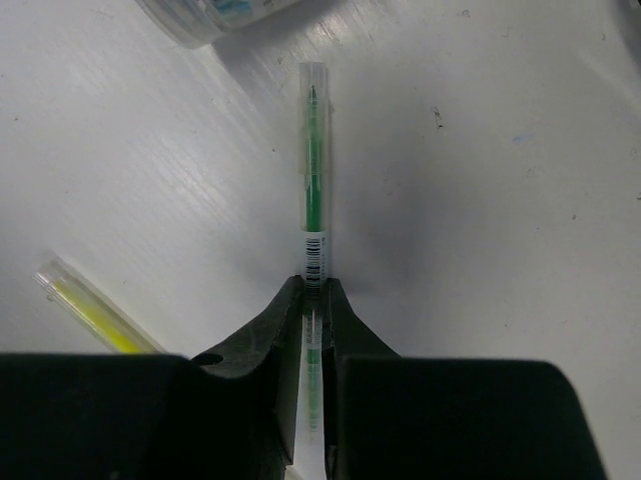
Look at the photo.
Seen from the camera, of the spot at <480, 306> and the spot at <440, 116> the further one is the spot at <480, 306>.
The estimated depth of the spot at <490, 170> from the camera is 14 centimeters.
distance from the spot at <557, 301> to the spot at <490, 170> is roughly 6 centimeters
